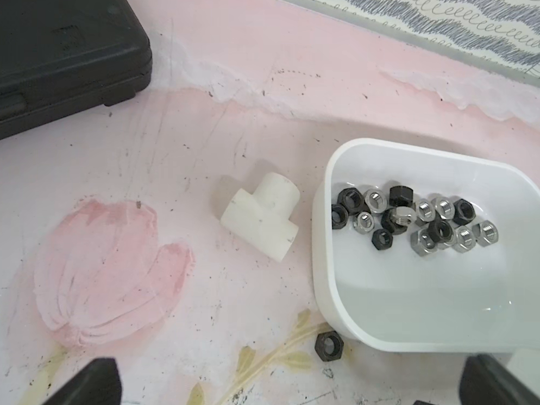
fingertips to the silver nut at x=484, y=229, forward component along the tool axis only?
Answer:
approximately 268 millimeters
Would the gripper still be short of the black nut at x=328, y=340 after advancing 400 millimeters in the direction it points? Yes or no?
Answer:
no
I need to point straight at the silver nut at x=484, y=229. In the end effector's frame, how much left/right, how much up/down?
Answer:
right 210 millimeters, then down 146 millimeters
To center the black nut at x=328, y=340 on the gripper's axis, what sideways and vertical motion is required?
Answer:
right 30 millimeters, then down 171 millimeters
